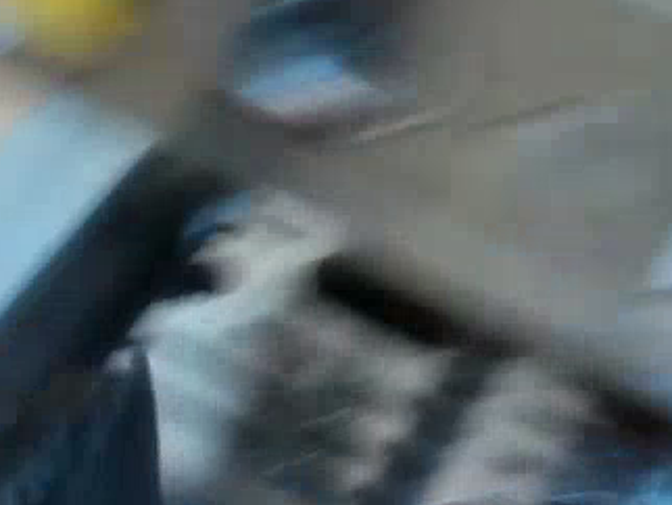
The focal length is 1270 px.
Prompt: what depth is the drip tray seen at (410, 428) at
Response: About 39.6 cm from the camera.

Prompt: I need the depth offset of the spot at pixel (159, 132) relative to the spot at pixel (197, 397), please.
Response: Something like 6.6 cm.

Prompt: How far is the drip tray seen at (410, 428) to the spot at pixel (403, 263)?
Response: Just about 6.1 cm.

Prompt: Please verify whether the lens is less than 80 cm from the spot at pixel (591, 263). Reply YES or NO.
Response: YES

